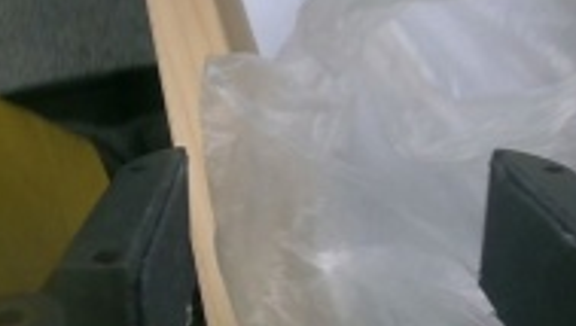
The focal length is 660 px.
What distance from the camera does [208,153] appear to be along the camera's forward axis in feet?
0.52

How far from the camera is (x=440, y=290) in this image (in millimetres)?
123

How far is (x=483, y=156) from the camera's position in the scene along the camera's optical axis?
0.14 metres

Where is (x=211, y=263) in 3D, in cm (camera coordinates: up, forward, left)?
(-2.1, 14.1, 1.6)

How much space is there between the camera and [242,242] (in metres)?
0.14

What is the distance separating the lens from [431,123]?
0.16 m

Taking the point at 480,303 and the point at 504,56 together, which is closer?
the point at 480,303

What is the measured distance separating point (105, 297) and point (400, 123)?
102 mm

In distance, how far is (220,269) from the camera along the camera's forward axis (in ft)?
0.45

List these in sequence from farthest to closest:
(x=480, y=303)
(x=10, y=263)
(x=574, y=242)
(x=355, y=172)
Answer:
(x=10, y=263) → (x=355, y=172) → (x=480, y=303) → (x=574, y=242)

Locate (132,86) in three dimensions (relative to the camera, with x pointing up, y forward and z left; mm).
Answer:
(45, 386, 91)

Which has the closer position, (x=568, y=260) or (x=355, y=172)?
(x=568, y=260)

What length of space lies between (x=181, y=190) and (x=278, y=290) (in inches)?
1.97

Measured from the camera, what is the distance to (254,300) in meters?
0.14

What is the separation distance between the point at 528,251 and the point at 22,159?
0.22 m

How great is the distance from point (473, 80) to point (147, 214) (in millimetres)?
109

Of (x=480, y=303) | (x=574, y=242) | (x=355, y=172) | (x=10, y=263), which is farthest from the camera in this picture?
(x=10, y=263)

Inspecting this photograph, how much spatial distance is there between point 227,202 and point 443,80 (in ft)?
0.21

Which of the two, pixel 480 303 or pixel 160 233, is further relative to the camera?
pixel 480 303

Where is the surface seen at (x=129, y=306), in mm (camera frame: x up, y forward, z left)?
(-15, 71, 17)

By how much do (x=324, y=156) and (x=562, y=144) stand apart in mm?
54

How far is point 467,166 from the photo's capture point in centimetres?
14.4

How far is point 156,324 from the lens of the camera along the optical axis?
0.08 m
